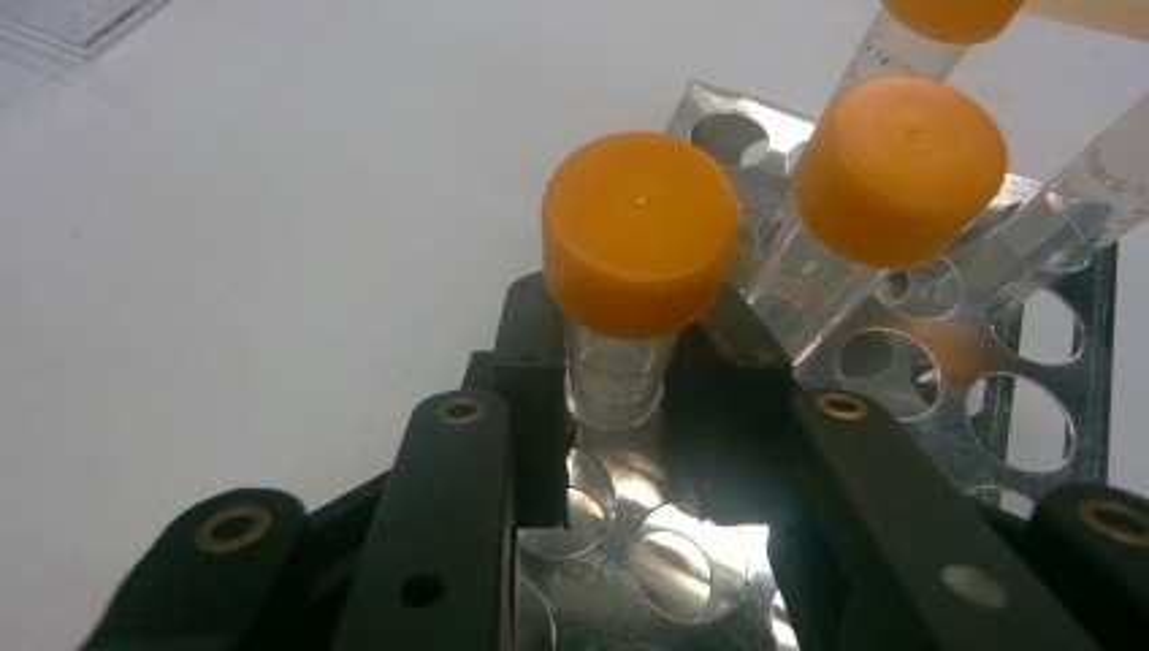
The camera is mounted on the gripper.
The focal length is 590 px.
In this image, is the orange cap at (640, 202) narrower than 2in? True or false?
true
